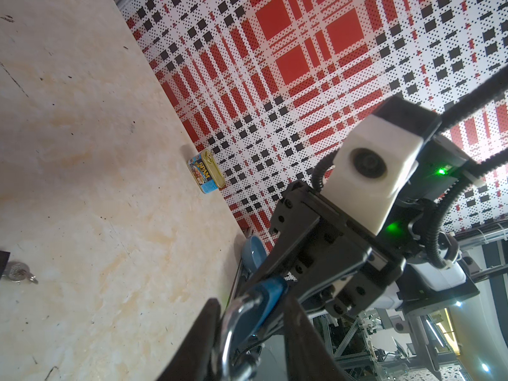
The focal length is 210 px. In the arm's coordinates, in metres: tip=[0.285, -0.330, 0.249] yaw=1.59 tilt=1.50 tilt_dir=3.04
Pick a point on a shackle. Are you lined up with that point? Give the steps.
Shackle: at (232, 317)
Where the gripper would land, going straight down: below the picture
Gap right in the picture ≈ -0.011 m
Gap up in the picture ≈ -0.006 m (measured parallel to the ground, though from here the point appears above the landing spot)
Picture right, in the arm's axes = (cos(yaw), sin(yaw)) = (cos(1.59), sin(1.59)) = (-0.019, 1.000)
Picture up, in the arm's axes = (-sin(yaw), cos(yaw)) = (-1.000, -0.019)
Move = gap right × picture right + gap up × picture up = -0.011 × (-0.019, 1.000) + (-0.006) × (-1.000, -0.019) = (0.006, -0.011) m
Target = tip + move = (0.285, -0.330) + (0.006, -0.011) = (0.291, -0.341) m
Length of the move = √(0.006² + (-0.011)²) = 0.013 m
Lined up (within 0.02 m)? 0.013 < 0.02, so yes
